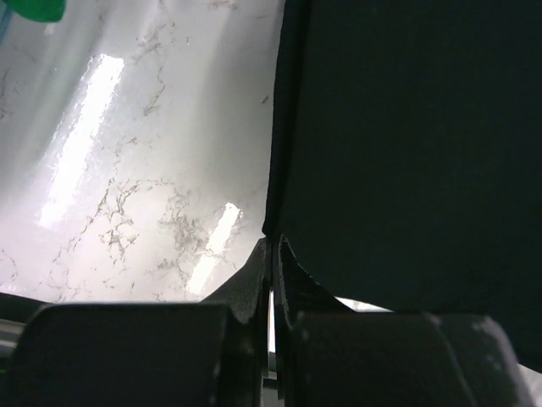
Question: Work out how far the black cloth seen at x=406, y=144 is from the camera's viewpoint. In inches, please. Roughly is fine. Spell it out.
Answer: nine inches

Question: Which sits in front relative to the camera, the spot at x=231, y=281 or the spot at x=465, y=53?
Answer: the spot at x=231, y=281

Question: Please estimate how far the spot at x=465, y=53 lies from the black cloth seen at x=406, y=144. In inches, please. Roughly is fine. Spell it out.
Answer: three inches

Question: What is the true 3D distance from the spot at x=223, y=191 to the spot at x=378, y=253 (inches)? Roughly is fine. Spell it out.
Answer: five inches

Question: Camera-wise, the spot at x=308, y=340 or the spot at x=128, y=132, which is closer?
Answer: the spot at x=308, y=340

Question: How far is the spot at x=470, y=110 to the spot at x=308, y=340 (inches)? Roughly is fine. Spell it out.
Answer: ten inches

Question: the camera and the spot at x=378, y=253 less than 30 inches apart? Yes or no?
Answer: yes

